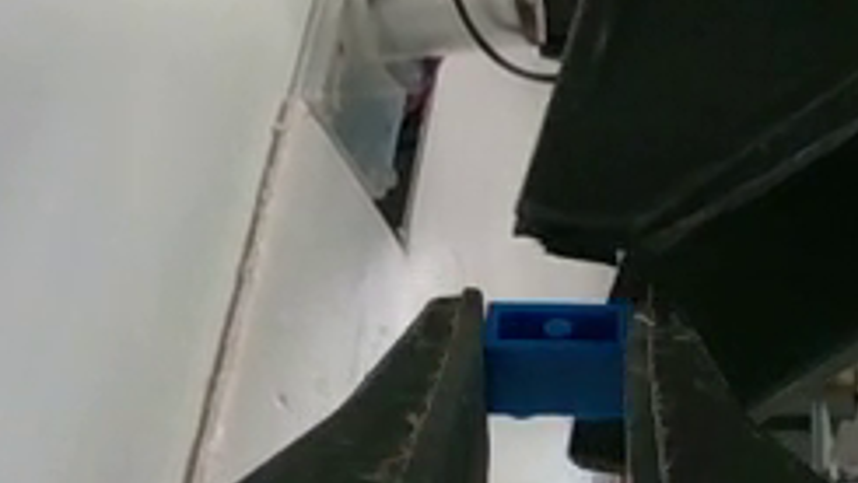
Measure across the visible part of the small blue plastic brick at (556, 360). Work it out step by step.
Real span ≈ 1.1 cm
Endpoints: (556, 306), (556, 414)
Span in the image = 414 - 306 = 108 px
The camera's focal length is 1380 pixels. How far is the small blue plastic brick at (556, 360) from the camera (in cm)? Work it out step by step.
Depth = focal length * real span / span in the image = 1380 * 1.1 / 108 = 14.1 cm
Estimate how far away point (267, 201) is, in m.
0.557
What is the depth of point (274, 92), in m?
0.575
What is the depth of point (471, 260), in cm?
77.6
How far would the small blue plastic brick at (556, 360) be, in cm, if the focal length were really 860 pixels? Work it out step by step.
Depth = focal length * real span / span in the image = 860 * 1.1 / 108 = 8.8 cm
